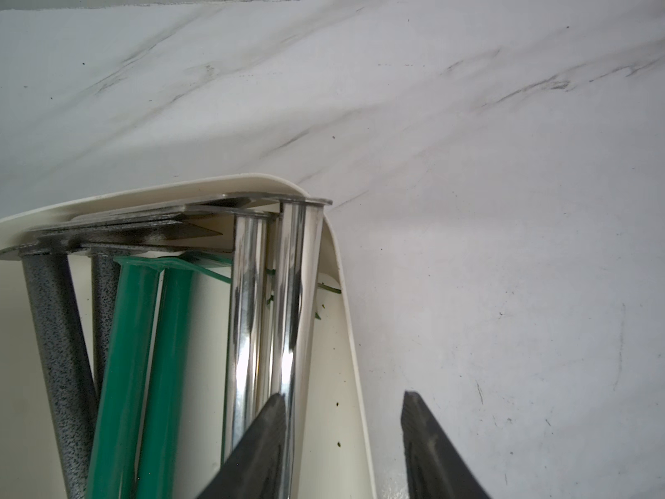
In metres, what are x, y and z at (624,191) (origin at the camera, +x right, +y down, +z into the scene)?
(0.242, -0.044, 0.219)

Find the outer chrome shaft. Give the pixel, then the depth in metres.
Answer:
[294, 302], 0.149 metres

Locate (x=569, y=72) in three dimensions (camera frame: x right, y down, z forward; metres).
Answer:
(0.211, -0.147, 0.238)

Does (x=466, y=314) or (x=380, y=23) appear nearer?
(x=466, y=314)

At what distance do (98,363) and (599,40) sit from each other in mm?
479

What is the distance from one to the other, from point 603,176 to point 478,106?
0.117 meters

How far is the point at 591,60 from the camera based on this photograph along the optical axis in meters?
0.237

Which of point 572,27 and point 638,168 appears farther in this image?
point 572,27

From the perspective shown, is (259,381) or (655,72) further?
(655,72)

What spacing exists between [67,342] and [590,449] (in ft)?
1.238

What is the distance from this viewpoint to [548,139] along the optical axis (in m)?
0.232

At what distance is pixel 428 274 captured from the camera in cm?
22.7

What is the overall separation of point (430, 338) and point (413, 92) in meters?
0.202

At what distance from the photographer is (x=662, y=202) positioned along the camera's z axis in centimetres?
21.5

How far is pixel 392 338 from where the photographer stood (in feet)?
0.734

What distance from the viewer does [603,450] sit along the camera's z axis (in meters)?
0.196

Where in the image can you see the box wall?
[346, 346]

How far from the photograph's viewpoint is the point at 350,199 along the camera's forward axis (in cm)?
24.4

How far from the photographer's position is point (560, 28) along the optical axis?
0.801ft
